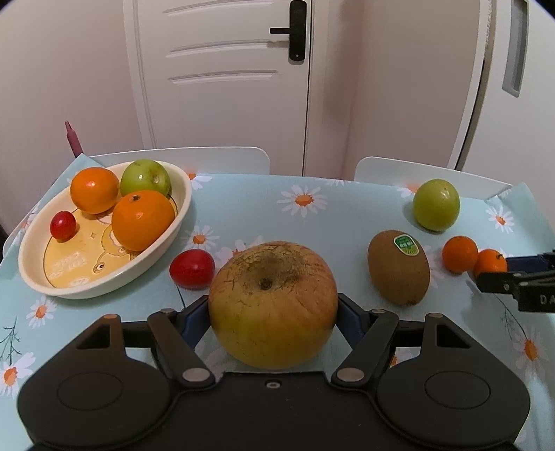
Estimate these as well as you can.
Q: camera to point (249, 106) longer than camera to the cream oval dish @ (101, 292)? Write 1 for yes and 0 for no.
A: 1
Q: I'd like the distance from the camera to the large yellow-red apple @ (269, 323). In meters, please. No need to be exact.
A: Depth: 0.11 m.
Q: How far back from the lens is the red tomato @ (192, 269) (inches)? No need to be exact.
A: 7 in, roughly.
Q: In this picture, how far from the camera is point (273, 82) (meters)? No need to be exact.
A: Around 0.99 m.
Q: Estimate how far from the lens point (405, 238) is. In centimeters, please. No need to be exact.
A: 18 cm.
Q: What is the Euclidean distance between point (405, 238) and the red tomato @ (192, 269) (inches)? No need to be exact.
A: Somewhere around 6 in.
